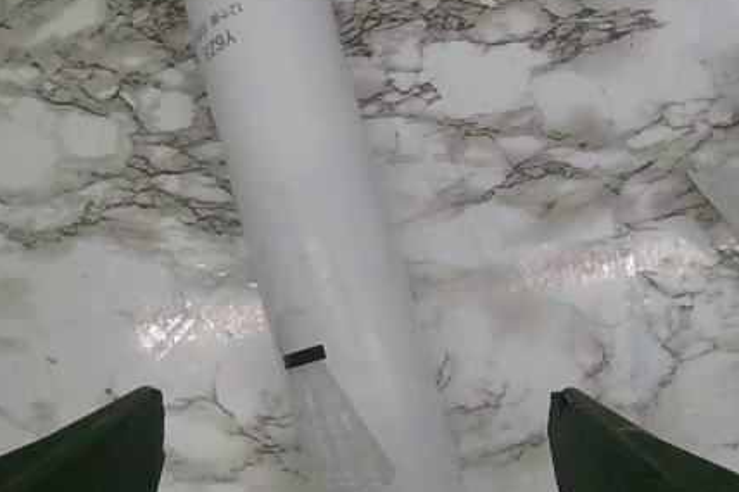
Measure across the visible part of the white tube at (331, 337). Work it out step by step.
True size: about 5.9 cm
Opposite edges: (279, 352), (412, 315)
Size in pixels = sqrt((412 - 279)^2 + (352 - 315)^2) = 138 px
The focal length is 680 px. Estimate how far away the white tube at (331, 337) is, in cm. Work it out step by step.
Distance = focal length * true size / size in pixels = 680 * 5.9 / 138 = 29.1 cm
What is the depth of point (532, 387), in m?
0.336
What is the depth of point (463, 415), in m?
0.336
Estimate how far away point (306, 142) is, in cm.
28.6
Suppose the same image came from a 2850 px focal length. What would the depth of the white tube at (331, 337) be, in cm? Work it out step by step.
Distance = focal length * true size / size in pixels = 2850 * 5.9 / 138 = 121.8 cm
